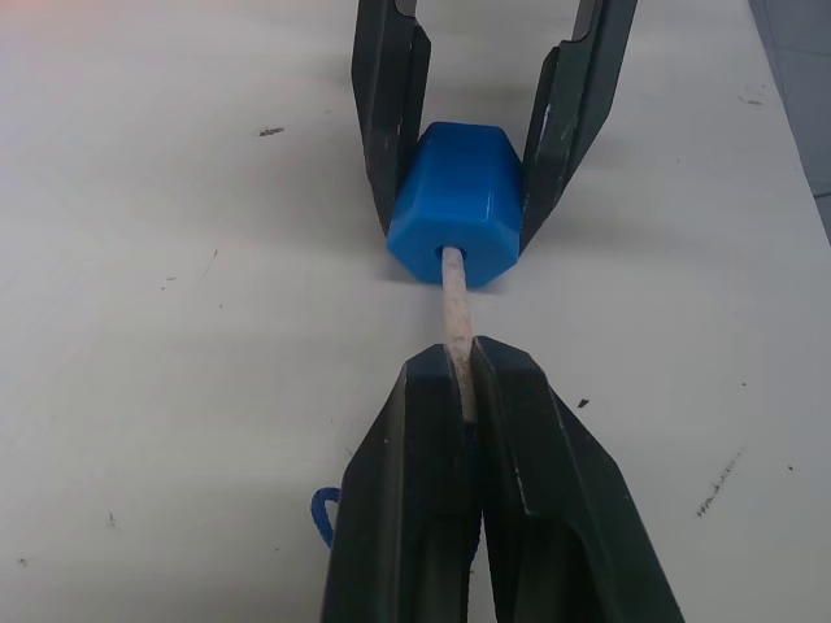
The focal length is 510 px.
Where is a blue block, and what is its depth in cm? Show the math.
Location: (457, 201)
Endpoints: (397, 199), (521, 210)
Size in the image = √((521 - 397)² + (210 - 199)²) = 124 px
True size ≈ 2.9 cm
Depth = focal length × true size / size in the image = 510 × 2.9 / 124 = 11.9 cm
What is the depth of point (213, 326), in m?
0.128
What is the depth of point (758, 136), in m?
0.165
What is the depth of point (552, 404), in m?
0.070
